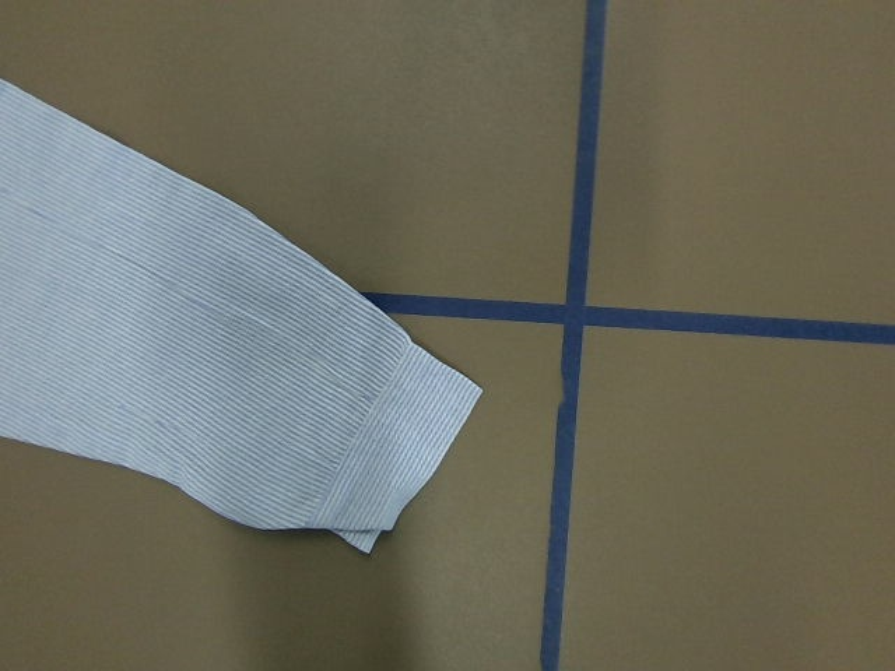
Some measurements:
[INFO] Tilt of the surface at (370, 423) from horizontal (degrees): 7
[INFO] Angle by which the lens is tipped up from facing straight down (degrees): 4
